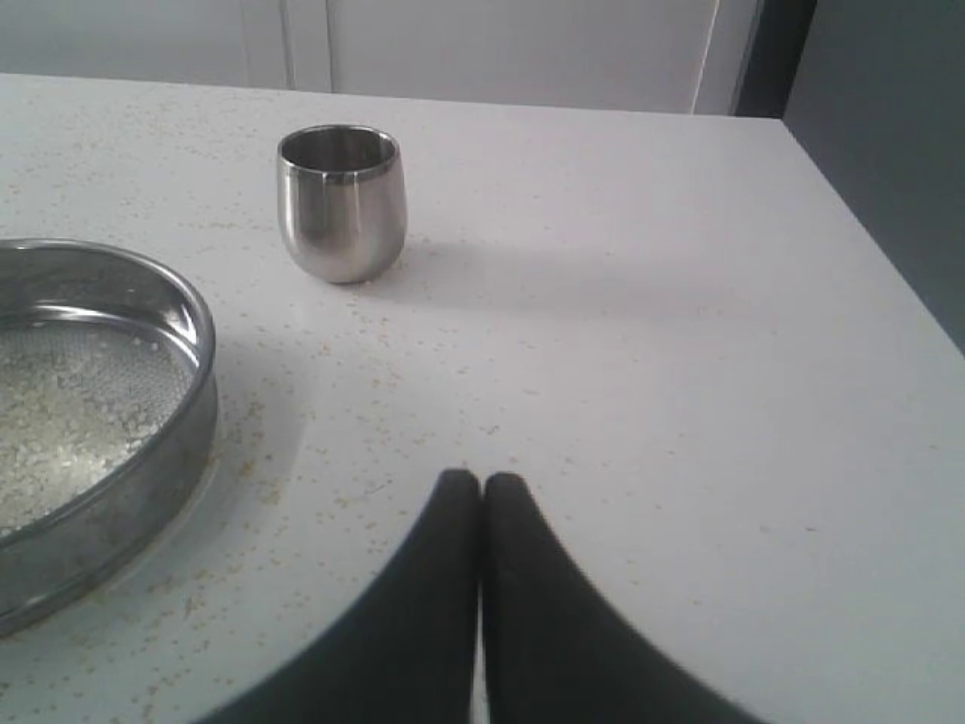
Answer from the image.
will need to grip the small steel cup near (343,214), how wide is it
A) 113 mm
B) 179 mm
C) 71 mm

C) 71 mm

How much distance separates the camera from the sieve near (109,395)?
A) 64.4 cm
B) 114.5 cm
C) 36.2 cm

C) 36.2 cm

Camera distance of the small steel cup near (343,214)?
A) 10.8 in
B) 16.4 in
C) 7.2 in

B) 16.4 in

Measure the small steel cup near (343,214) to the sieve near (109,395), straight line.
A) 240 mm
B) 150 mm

B) 150 mm

